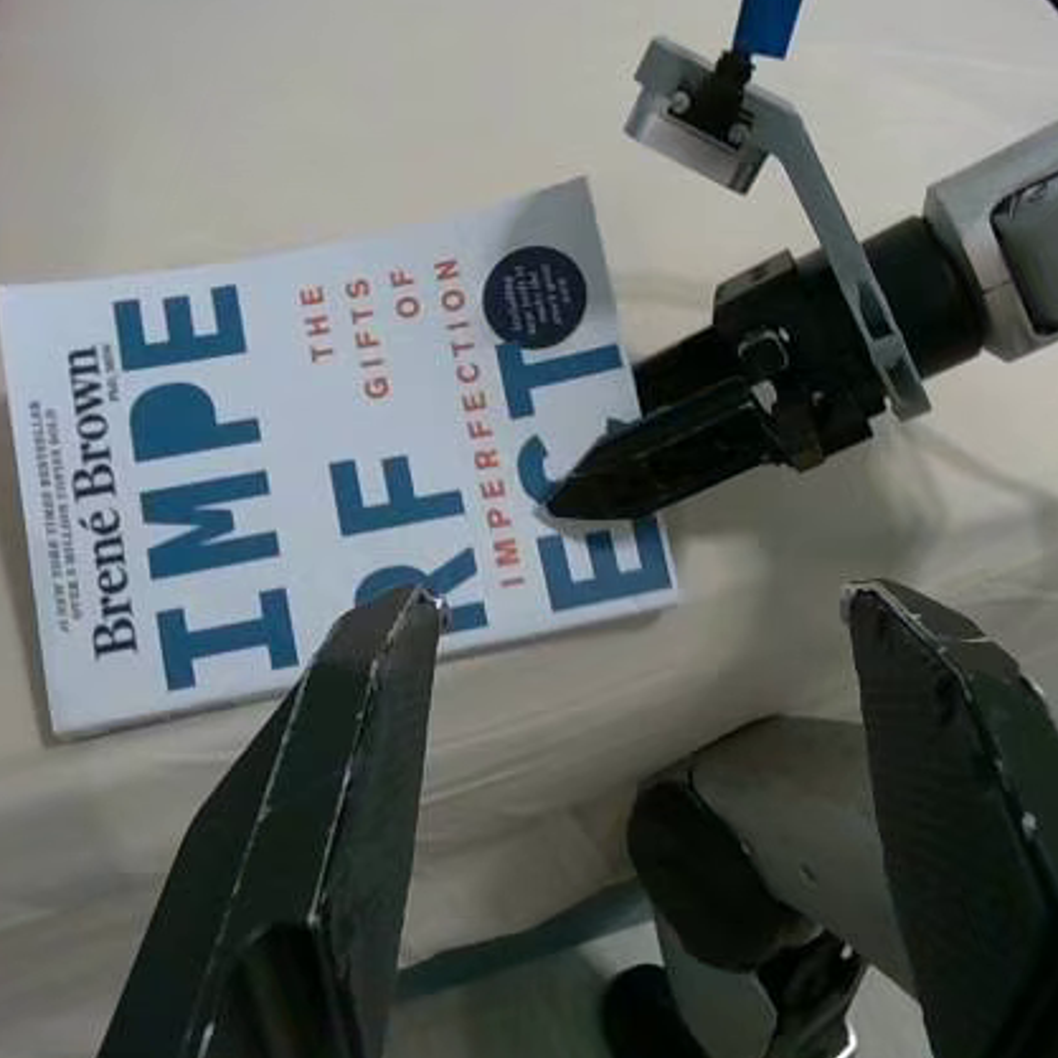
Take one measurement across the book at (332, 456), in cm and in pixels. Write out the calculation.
Physical span ≈ 18.5 cm
Opposite edges: (25, 514), (636, 400)
Span in pixels = √((636 − 25)² + (514 − 400)²) = 622 px
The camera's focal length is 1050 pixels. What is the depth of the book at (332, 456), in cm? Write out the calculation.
Depth = focal length × physical span ÷ span in pixels = 1050 × 18.5 ÷ 622 = 31.2 cm
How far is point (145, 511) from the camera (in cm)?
30.7
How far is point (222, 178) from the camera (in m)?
0.434
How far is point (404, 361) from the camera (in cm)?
32.5
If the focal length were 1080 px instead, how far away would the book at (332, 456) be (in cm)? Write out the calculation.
Depth = focal length × physical span ÷ span in pixels = 1080 × 18.5 ÷ 622 = 32.1 cm
